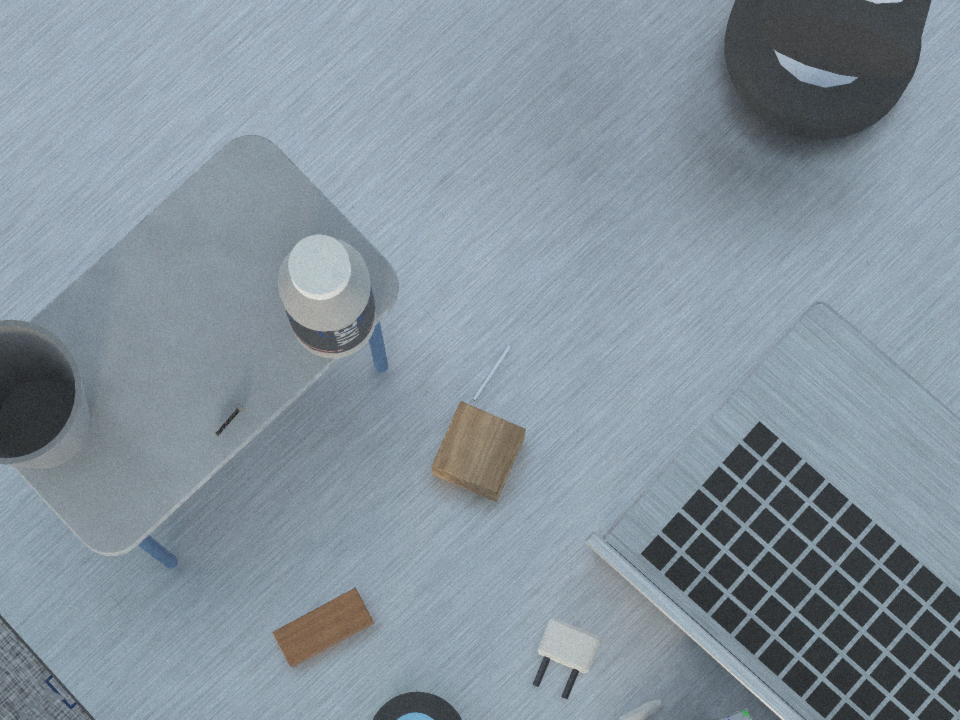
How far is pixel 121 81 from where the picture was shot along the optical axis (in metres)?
1.551

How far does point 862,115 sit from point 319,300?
0.466 m

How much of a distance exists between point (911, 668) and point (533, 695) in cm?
23.1

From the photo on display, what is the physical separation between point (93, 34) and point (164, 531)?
32.4cm

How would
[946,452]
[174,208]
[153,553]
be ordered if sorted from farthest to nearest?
1. [946,452]
2. [153,553]
3. [174,208]

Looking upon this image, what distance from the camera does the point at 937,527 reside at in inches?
58.66

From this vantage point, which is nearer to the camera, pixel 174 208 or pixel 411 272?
pixel 174 208

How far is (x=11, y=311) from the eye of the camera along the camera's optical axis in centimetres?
152.4

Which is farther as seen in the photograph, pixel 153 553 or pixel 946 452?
pixel 946 452

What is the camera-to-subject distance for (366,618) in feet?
4.803

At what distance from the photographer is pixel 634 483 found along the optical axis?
4.942 feet

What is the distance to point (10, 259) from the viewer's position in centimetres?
153.0

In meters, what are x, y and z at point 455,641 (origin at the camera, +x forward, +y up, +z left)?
(1.489, -0.173, 0.015)

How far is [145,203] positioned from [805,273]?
0.420 meters

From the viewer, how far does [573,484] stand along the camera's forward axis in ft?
4.941

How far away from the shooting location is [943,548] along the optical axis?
4.881 feet

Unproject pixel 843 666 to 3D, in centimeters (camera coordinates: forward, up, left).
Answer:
(147.4, -18.6, -22.1)
